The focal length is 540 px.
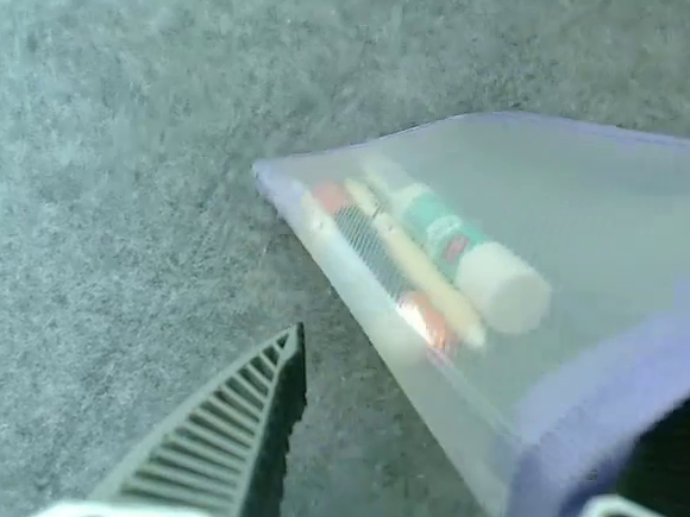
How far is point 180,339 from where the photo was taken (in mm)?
262

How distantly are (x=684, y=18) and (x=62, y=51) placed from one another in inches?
13.60

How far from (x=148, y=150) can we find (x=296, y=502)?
18.9 centimetres

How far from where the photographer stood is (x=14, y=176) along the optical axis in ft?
0.82

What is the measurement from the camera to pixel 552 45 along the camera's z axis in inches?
11.89

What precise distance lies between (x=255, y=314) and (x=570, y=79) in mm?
219

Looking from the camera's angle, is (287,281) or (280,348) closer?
(280,348)

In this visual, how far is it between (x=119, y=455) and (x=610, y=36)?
34.5 cm

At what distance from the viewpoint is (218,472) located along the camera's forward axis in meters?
0.09

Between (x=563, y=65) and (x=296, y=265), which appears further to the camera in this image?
(x=563, y=65)

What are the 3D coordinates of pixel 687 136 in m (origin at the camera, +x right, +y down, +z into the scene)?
(0.203, -0.073, 0.317)

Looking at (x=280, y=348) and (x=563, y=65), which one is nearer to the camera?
(x=280, y=348)

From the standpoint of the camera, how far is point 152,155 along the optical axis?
261mm

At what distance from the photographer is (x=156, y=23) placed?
0.26 meters

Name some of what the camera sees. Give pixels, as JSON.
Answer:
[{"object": "pouch", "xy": [612, 218]}, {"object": "white-capped glue stick", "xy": [475, 259]}]

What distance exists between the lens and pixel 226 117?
0.27 m

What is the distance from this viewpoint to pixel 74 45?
255 millimetres

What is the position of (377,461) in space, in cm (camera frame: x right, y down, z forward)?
(1.7, 10.5, 27.9)
